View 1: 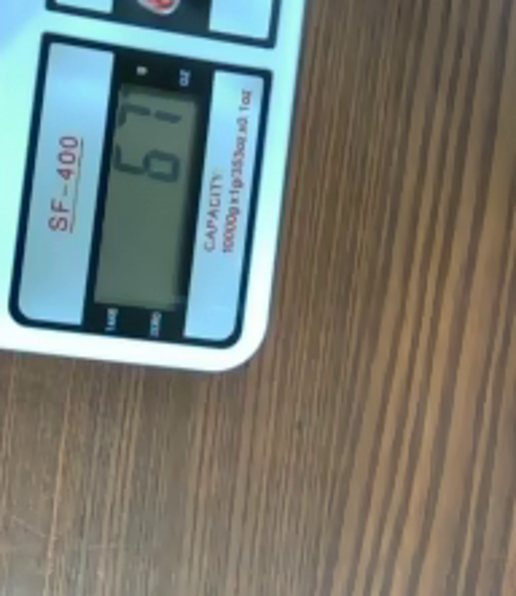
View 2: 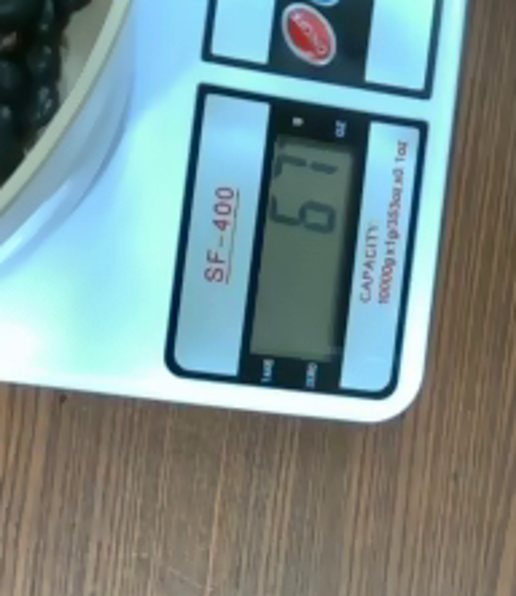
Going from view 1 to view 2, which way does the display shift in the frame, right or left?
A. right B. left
A
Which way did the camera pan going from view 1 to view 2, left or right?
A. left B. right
A
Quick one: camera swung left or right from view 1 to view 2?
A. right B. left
B
